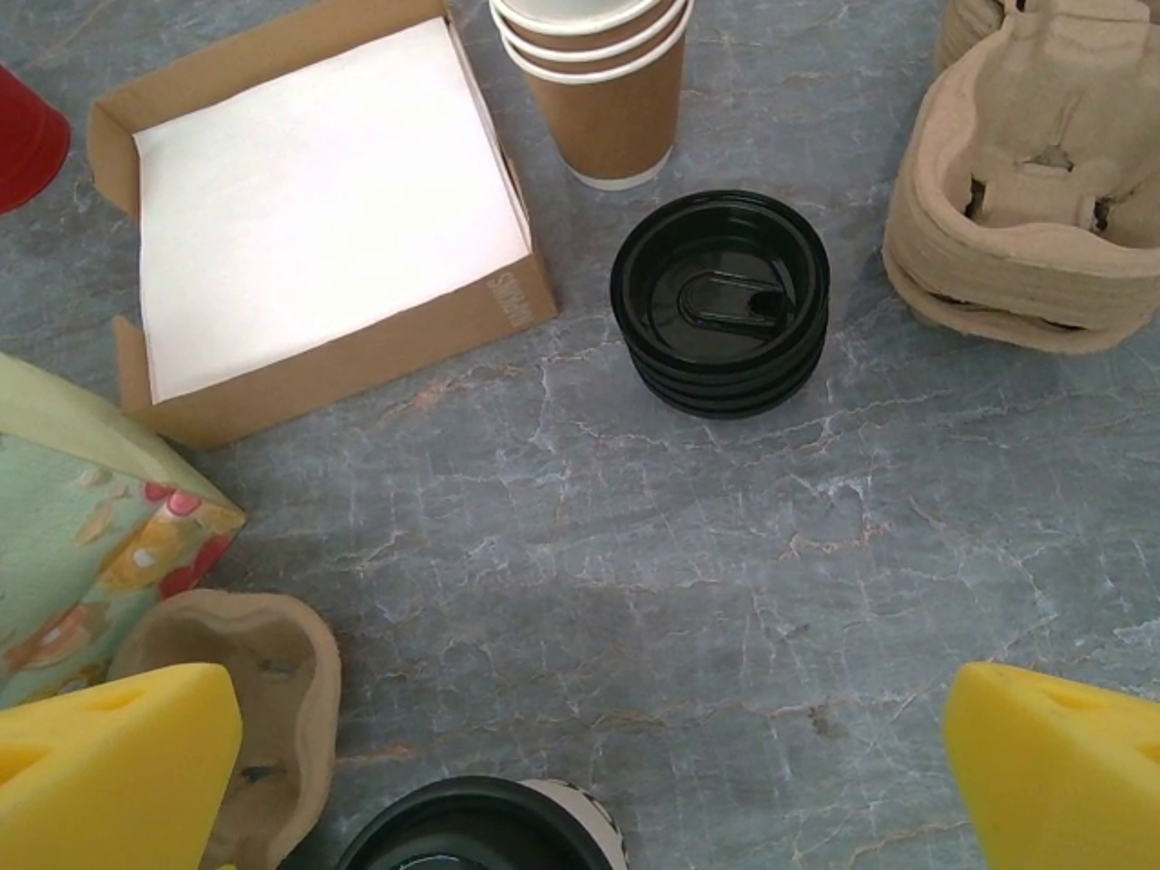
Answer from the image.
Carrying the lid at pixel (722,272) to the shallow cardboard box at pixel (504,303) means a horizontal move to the left in the frame.
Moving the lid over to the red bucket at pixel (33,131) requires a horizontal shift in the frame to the left.
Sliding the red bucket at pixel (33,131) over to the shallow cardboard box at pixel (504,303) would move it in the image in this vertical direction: down.
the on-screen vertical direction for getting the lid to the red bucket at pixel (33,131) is up
